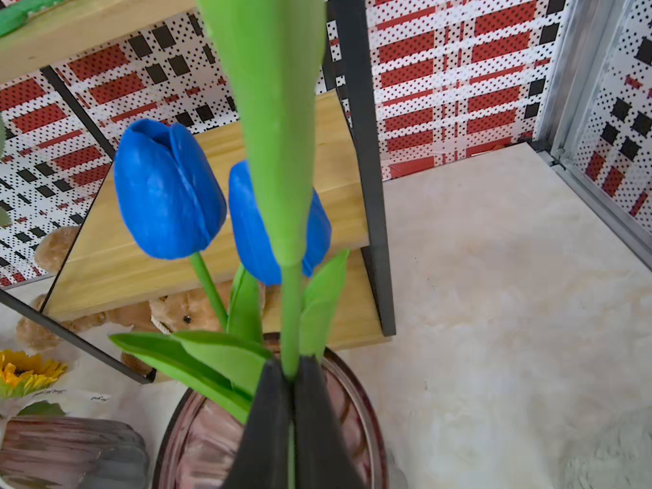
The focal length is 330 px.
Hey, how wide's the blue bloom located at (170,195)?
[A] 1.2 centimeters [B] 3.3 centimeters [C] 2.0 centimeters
B
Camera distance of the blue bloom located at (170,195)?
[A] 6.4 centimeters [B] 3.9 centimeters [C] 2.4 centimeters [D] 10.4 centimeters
D
